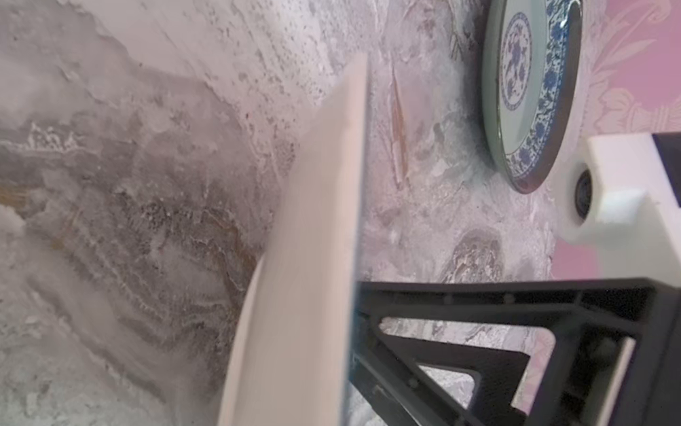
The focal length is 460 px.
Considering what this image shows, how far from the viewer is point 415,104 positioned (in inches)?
9.90

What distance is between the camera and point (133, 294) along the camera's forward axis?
0.12 meters

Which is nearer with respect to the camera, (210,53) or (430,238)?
(210,53)

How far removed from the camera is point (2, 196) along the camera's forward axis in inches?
3.69

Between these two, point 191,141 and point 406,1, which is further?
point 406,1

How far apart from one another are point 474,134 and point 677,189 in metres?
0.14

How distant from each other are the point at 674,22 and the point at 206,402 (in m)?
0.58

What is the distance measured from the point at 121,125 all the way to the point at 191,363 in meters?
0.07

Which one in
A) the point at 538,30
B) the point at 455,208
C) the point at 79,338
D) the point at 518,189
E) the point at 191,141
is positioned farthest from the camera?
the point at 538,30

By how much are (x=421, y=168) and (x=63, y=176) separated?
0.630ft

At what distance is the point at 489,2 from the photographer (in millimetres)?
311

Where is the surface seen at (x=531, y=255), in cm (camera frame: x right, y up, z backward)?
(15.6, -3.8, -44.2)

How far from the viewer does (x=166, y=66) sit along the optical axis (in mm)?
130

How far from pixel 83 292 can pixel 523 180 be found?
0.31 metres

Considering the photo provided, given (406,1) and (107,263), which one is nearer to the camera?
(107,263)

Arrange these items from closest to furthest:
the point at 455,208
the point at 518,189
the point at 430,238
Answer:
the point at 430,238
the point at 455,208
the point at 518,189

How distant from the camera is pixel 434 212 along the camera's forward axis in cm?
28.1

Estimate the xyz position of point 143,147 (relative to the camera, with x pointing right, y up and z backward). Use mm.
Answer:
(-56, 18, -124)

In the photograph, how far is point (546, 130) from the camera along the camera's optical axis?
0.39m

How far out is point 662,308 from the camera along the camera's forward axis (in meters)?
0.13

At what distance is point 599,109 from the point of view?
1.874ft

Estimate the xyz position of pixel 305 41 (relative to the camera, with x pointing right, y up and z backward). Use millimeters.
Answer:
(-15, 58, -179)

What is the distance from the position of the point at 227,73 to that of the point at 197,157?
2.7cm
